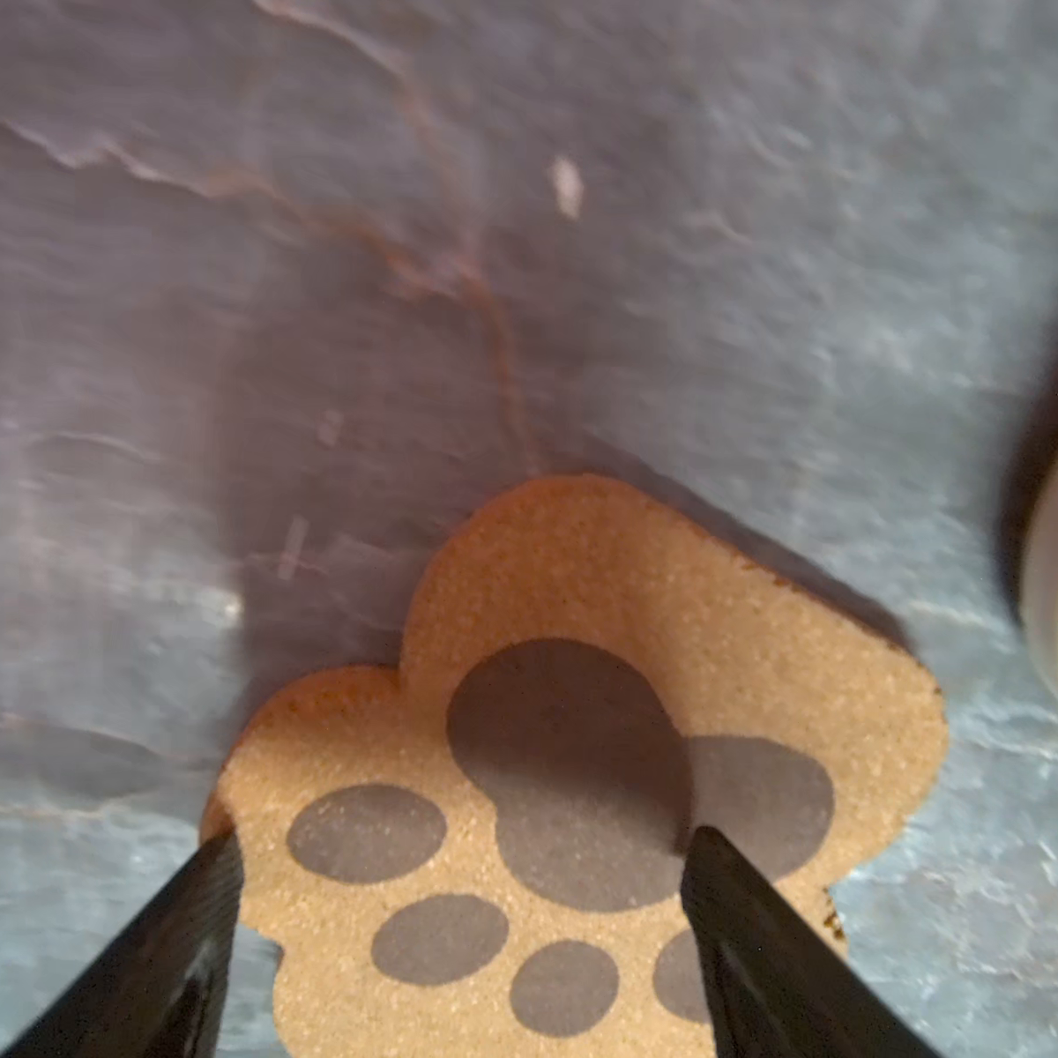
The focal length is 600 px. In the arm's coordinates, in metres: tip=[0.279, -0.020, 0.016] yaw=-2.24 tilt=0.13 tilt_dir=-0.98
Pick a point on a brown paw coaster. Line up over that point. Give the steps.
Brown paw coaster: at (466, 802)
Spot straight below the gripper: (457, 844)
Offset right in the image ≈ 0.002 m
Offset up in the image ≈ 0.008 m
Image right, in the arm's axes = (cos(yaw), sin(yaw)) = (cos(-2.24), sin(-2.24)) = (-0.620, -0.784)
Image up, in the arm's axes = (-sin(yaw), cos(yaw)) = (0.784, -0.620)
Move = offset right × image right + offset up × image up = 0.002 × (-0.620, -0.784) + 0.008 × (0.784, -0.620) = (0.005, -0.007) m
Target = tip + move = (0.279, -0.020) + (0.005, -0.007) = (0.284, -0.027) m
Length of the move = √(0.005² + (-0.007)²) = 0.009 m
Lined up before moving (within 0.02 m)? 0.009 < 0.02, so yes
